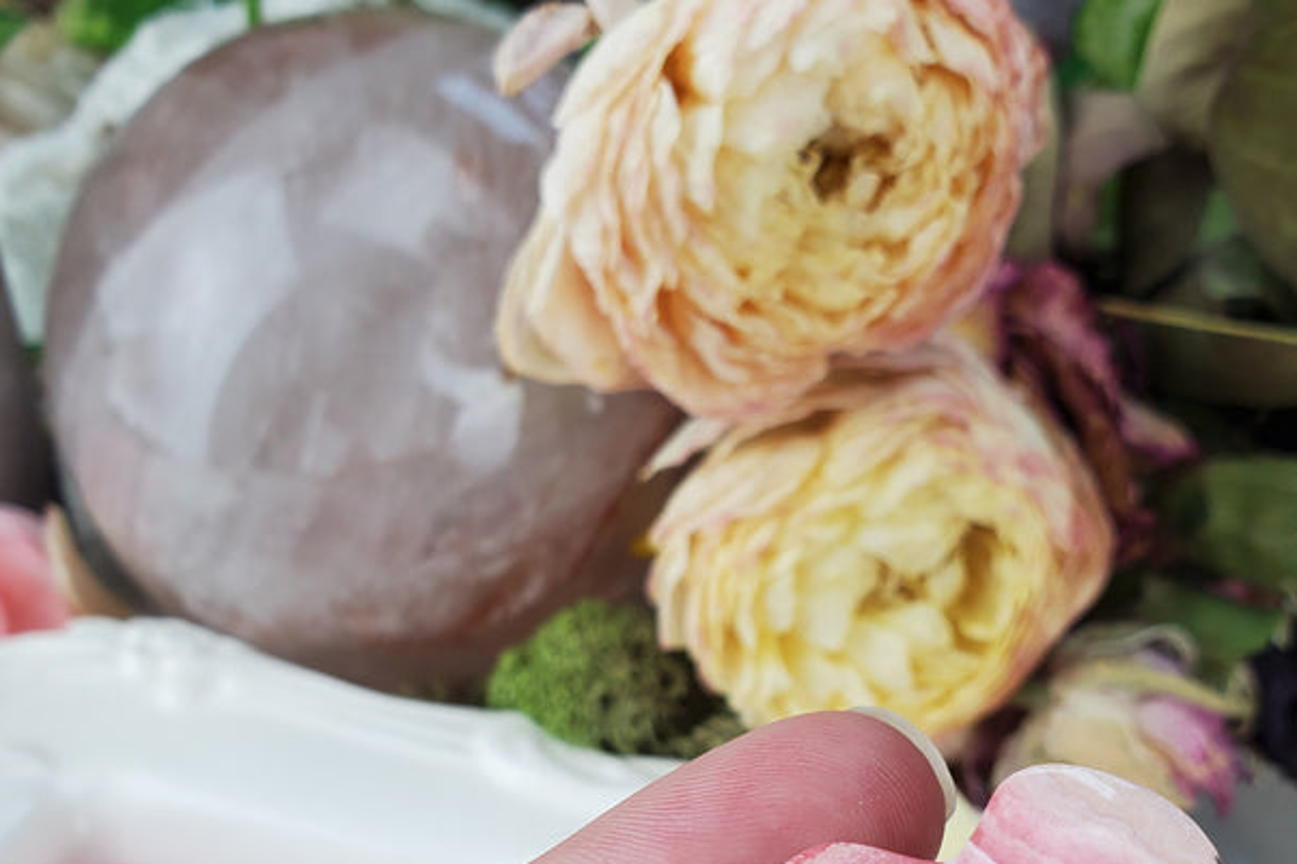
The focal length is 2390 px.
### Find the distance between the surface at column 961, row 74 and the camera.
It's about 29.0cm away.

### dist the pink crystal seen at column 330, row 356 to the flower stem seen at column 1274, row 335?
The distance is about 13.2cm.

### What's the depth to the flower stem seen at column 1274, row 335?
I'd estimate 32.8cm.

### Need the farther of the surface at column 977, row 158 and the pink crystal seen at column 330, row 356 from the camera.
The pink crystal seen at column 330, row 356 is the more distant one.

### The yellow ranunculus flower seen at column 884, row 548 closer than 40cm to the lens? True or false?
true

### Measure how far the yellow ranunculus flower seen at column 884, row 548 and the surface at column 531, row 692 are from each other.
~7.4cm

